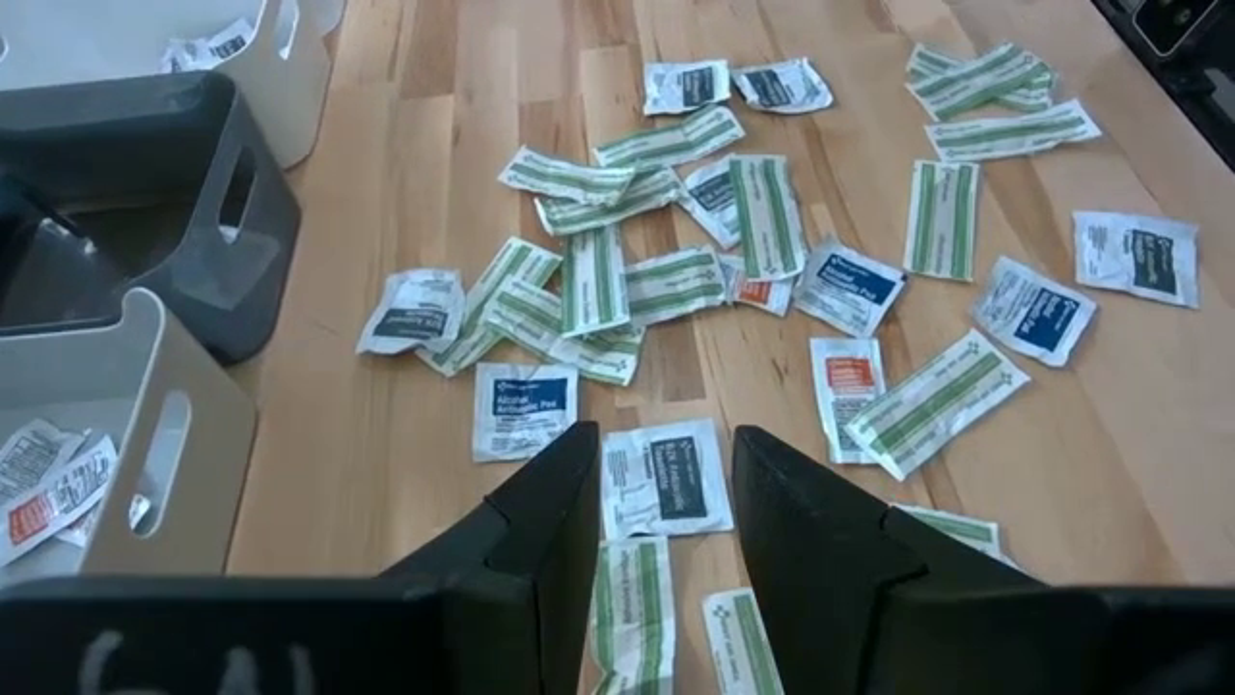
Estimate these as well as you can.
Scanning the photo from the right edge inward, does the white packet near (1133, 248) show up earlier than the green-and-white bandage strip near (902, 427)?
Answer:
Yes
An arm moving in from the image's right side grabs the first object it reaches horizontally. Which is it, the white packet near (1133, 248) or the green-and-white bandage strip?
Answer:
The white packet
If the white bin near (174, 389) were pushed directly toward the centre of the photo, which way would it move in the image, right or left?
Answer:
Right
